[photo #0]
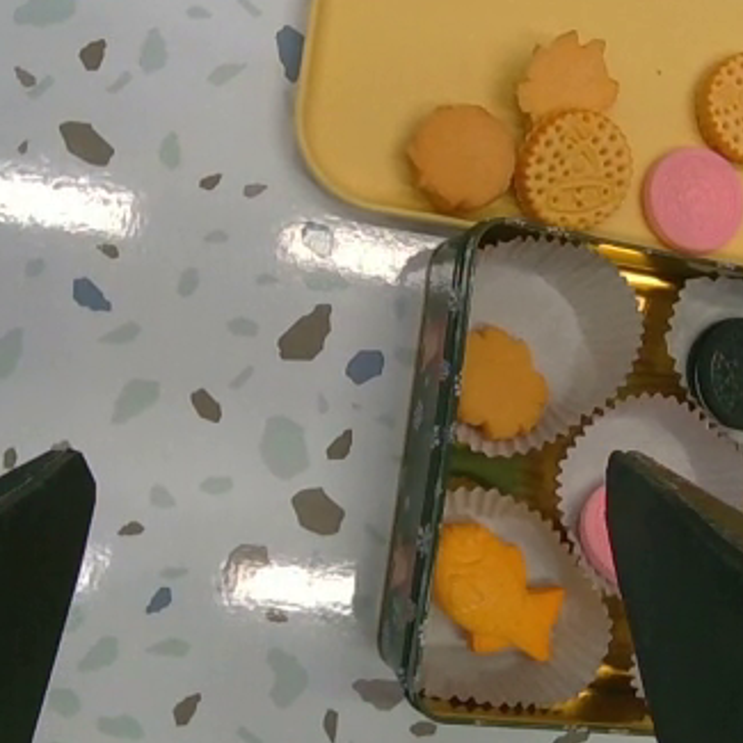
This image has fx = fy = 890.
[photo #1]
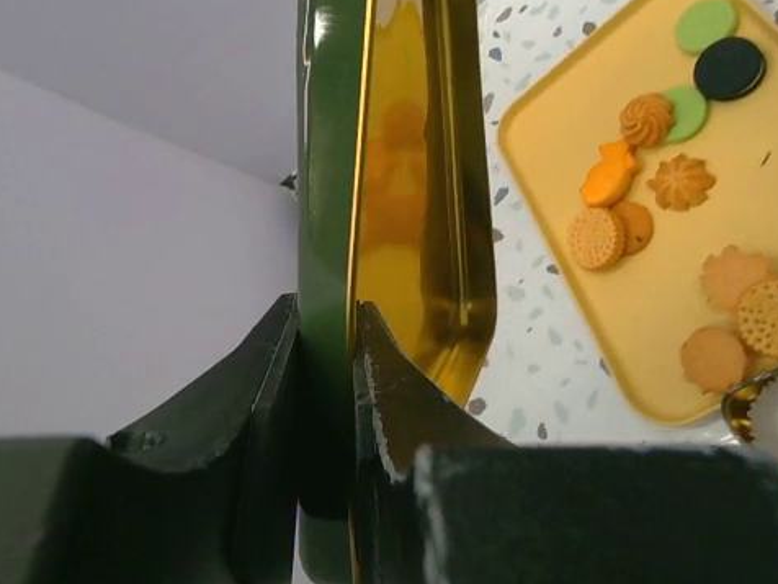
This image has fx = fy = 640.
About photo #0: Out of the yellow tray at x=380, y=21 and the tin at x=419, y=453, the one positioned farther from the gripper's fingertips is the yellow tray.
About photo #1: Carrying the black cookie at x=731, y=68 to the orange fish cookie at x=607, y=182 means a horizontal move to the left in the frame.
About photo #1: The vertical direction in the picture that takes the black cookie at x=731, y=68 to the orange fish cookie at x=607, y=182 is down.
